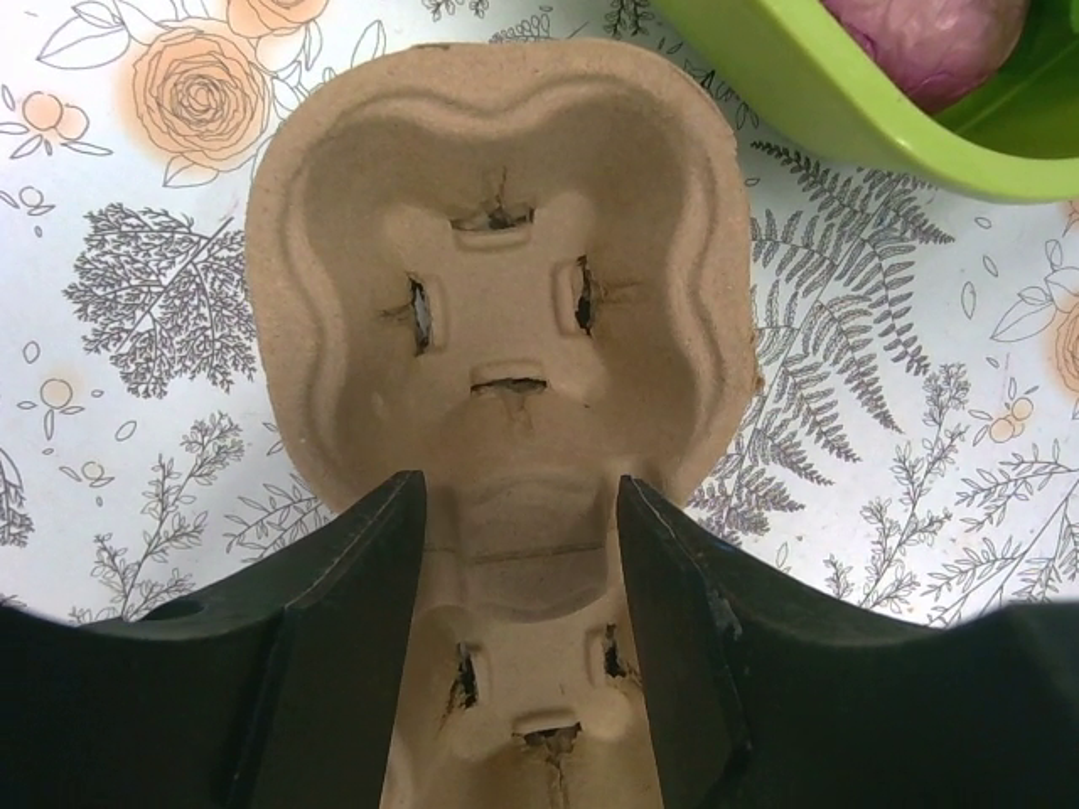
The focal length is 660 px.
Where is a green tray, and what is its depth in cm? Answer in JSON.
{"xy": [998, 125], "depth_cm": 18.8}
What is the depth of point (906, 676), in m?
0.043
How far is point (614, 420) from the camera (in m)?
0.173
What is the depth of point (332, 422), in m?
0.144
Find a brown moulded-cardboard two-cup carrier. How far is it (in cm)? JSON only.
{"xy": [499, 231], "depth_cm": 17.6}
